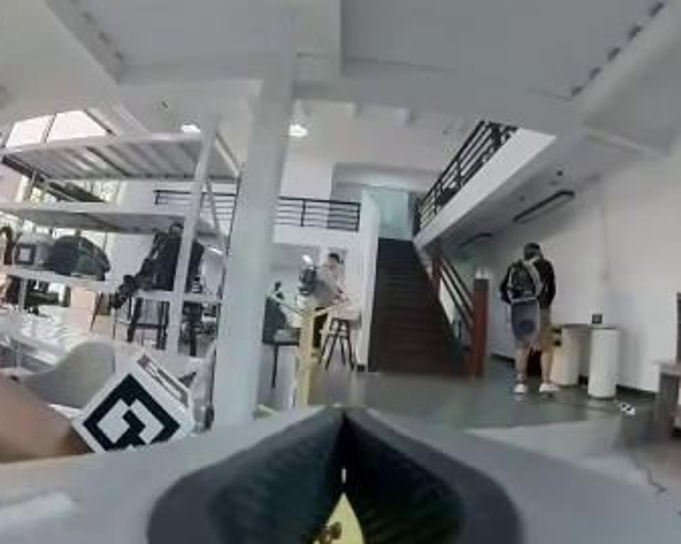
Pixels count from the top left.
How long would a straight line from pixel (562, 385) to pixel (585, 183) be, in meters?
About 2.755 meters.
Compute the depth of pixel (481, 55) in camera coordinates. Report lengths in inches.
About 75.6 inches.
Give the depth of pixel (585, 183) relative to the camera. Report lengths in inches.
About 136.3 inches.
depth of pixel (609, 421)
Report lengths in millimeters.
About 1896 millimeters.
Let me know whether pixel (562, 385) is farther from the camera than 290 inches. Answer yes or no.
No.
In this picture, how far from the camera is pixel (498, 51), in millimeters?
About 1847 millimeters.
